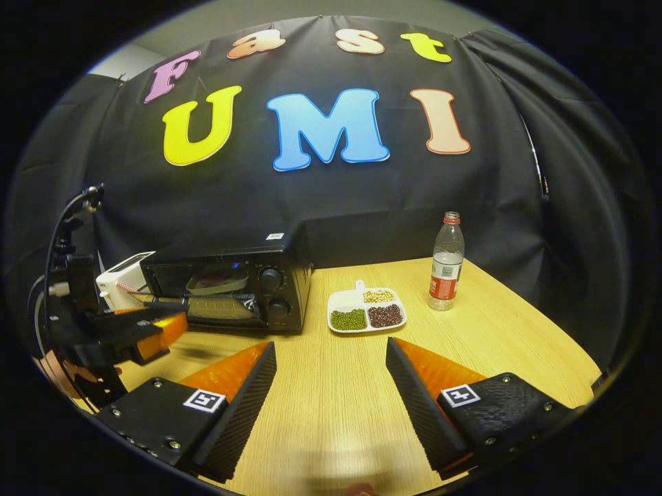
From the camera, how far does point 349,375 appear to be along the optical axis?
278 mm

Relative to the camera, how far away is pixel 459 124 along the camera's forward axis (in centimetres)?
54.7

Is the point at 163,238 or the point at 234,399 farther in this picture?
the point at 163,238

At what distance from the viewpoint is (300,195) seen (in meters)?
0.64

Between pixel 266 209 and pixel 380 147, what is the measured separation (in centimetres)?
40.7

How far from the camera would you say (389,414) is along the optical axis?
193 millimetres

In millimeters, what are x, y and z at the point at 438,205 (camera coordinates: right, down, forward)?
(341, -154, 635)

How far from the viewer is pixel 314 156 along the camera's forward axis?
60.0 cm

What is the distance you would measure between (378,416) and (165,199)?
902mm

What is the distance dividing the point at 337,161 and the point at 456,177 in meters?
0.39

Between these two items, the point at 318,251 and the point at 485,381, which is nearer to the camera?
the point at 485,381

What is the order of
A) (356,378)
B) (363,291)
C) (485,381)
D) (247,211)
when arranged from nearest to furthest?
(485,381) → (356,378) → (363,291) → (247,211)

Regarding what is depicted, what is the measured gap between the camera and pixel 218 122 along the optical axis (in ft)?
1.79

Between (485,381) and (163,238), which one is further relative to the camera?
(163,238)

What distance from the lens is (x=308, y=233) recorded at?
671 mm

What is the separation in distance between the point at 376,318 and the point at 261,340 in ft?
0.75

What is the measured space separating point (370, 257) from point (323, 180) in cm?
30.8

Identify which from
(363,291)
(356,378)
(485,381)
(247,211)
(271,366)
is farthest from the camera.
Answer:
(247,211)

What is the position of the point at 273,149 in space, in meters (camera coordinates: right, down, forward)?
(-0.172, -0.337, 0.591)

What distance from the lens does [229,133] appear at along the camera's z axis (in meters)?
0.56

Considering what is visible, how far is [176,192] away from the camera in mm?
616

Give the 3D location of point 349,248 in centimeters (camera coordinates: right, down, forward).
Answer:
(5.7, 0.1, 68.9)

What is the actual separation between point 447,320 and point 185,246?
0.59 m
